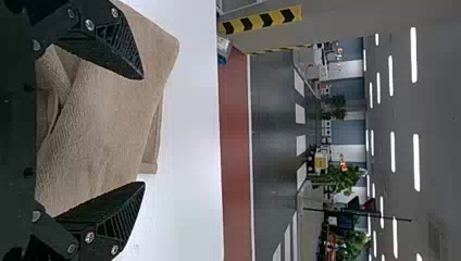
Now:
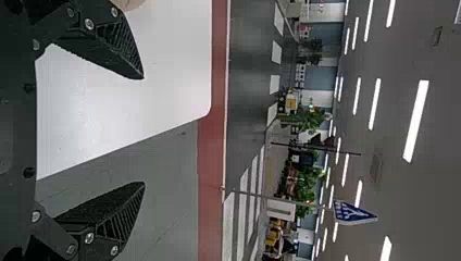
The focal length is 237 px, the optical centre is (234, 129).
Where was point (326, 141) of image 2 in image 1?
[367, 206]
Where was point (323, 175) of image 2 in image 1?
[368, 240]
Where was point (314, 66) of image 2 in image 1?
[340, 121]
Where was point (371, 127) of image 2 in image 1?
[418, 188]
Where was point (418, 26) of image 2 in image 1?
[449, 81]
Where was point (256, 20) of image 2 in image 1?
[276, 88]
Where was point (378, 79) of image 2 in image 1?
[416, 135]
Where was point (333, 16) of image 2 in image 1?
[352, 73]
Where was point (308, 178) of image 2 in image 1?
[350, 245]
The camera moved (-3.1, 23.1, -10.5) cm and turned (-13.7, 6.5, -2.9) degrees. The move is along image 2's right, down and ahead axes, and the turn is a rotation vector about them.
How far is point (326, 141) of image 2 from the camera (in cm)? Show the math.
Same point in image 1: (367, 206)
Lens distortion: small
Corrected for the turn = (367, 206) rotated by (13.7, -6.5, 2.9) degrees = (326, 150)
Shift in y = 150 - 141 = 9 px, too small to triangulate
Depth by eye ~ 649.1 cm
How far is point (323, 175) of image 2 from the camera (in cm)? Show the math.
Same point in image 1: (368, 240)
Lens distortion: small
Corrected for the turn = (368, 240) rotated by (13.7, -6.5, 2.9) degrees = (322, 178)
Shift in y = 178 - 175 = 3 px, too small to triangulate
Depth by eye ~ 1373.7 cm
